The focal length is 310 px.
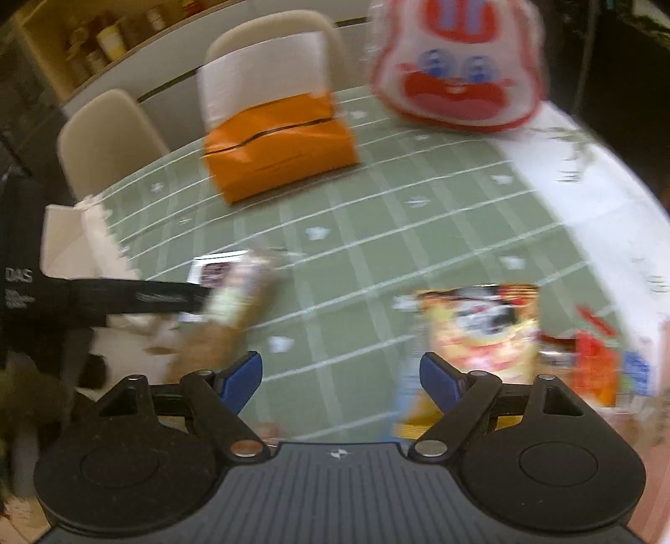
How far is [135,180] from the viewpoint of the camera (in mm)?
372

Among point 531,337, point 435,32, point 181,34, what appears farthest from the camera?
point 181,34

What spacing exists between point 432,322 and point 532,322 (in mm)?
71

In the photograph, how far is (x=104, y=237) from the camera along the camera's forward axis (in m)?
0.365

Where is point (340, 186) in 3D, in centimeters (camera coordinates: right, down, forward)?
(0.1, -10.0, 31.1)

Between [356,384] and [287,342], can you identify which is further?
[287,342]

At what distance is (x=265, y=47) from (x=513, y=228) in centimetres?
29.0

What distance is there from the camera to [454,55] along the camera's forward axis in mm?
247

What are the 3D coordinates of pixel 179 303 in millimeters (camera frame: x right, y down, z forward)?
(-96, 12, 172)

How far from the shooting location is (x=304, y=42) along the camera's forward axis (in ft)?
0.788

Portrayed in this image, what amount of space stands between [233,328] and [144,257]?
0.621 feet

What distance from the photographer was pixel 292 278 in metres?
0.265

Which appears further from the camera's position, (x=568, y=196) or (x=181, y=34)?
(x=181, y=34)

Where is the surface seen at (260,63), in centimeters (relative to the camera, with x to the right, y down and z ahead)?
(-7.7, -21.5, 24.5)

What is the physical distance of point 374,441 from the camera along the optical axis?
7.39 inches

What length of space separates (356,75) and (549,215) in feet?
2.201

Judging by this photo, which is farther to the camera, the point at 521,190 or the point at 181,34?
the point at 181,34

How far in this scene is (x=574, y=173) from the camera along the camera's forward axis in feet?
0.875

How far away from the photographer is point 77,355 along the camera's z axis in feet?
0.443

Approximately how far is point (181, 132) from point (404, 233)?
3.584ft

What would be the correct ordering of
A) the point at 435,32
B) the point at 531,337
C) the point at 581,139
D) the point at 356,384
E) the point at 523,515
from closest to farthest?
the point at 523,515 < the point at 531,337 < the point at 356,384 < the point at 435,32 < the point at 581,139

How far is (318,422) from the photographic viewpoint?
0.201m

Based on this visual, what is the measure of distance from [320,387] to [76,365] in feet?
0.546
